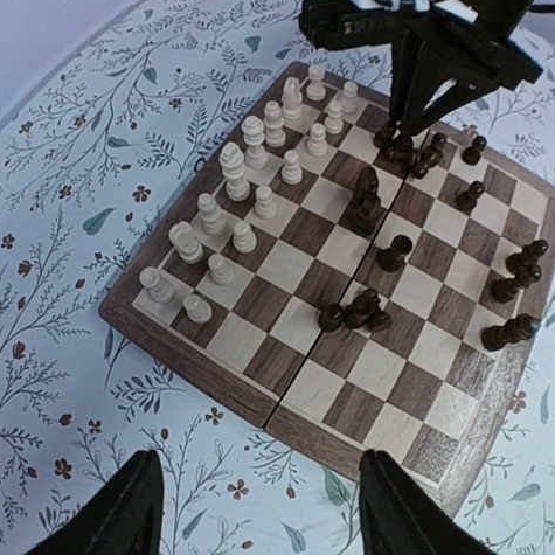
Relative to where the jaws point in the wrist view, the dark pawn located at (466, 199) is 2 cm up.
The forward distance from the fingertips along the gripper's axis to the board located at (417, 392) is 12 cm.
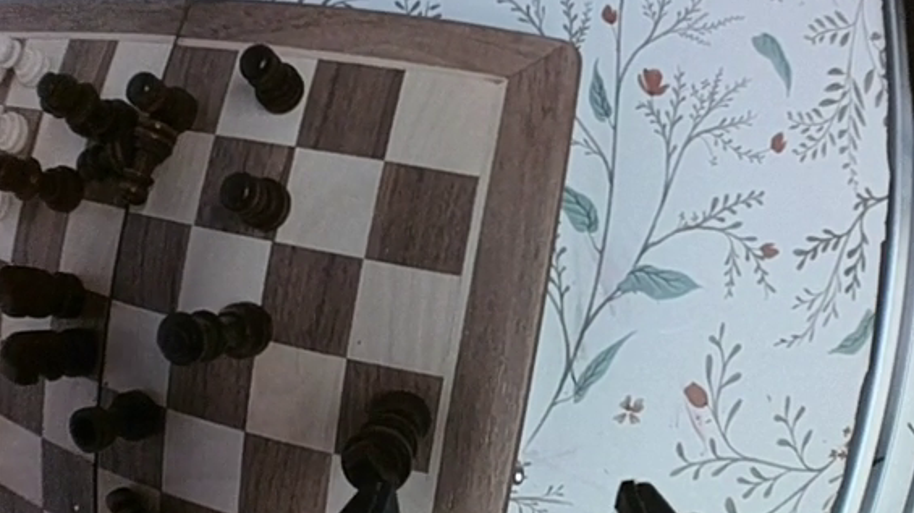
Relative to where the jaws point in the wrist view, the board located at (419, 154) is 4 cm up.
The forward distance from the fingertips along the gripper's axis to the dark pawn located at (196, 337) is 3 cm.
